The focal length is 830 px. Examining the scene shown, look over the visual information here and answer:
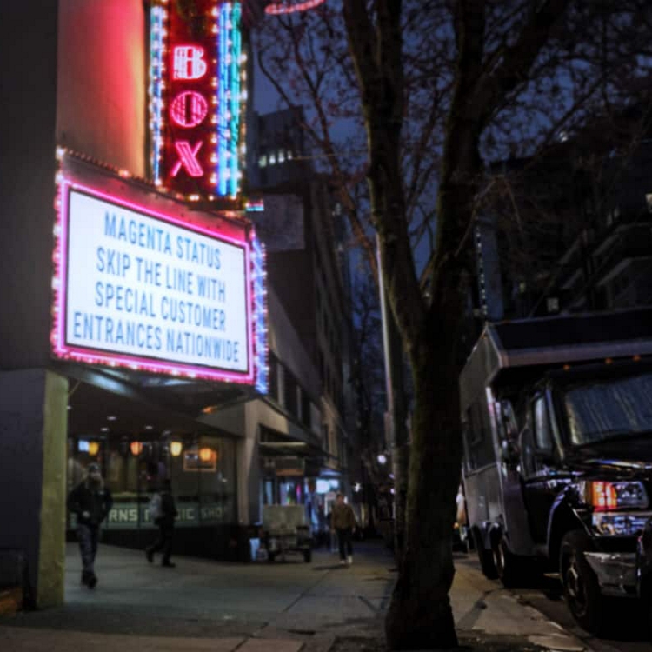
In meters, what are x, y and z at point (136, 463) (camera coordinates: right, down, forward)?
(-4.61, 3.36, 20.25)

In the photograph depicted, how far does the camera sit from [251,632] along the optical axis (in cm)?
862

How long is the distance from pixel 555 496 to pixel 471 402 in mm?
4583

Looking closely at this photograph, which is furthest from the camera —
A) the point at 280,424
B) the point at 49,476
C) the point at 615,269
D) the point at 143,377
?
the point at 615,269

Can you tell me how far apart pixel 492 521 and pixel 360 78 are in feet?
23.1

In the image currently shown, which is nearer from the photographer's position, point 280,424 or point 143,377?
point 143,377

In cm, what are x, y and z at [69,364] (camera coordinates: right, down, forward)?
(-327, 49, 1062)

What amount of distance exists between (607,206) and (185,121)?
98.8 feet

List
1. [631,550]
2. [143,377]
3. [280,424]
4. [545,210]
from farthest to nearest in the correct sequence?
[280,424]
[545,210]
[143,377]
[631,550]

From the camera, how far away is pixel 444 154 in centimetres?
773

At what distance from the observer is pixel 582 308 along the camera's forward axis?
46281 mm

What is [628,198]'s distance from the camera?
37.3 m

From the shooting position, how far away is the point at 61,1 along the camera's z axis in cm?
1168

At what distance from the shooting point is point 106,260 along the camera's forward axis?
448 inches

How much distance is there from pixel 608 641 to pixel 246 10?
11.1 metres

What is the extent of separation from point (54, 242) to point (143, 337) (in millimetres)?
1947

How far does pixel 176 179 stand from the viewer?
13.4 m

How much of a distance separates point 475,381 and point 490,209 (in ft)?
14.7

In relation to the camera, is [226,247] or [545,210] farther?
[545,210]

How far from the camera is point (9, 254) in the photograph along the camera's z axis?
10820 millimetres

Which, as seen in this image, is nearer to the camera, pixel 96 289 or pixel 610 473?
pixel 610 473

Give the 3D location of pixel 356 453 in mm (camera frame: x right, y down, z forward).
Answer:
(2804, 11572, 75500)

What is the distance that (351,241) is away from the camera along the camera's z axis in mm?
18953
